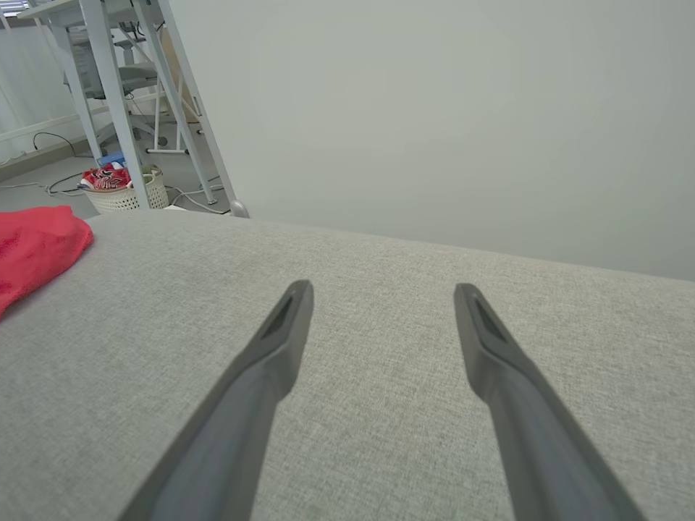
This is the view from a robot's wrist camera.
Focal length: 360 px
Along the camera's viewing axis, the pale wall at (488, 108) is forty-two centimetres out.
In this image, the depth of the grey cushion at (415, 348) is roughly twenty-one centimetres.
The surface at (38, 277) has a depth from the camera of thirty-three centimetres.
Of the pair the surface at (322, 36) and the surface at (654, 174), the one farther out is the surface at (322, 36).
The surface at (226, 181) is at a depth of seventy-eight centimetres.
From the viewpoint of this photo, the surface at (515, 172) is forty-five centimetres away.
